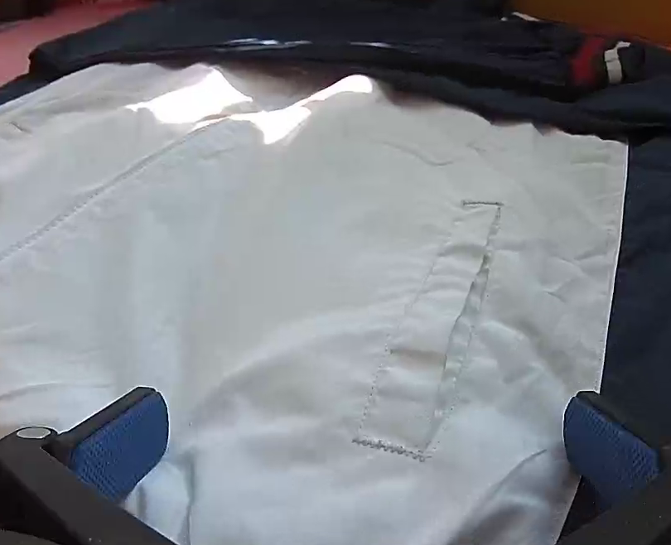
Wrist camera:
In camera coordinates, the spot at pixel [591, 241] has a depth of 214 mm.
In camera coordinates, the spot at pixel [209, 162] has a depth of 260 mm.
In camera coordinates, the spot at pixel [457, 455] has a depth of 133 mm.
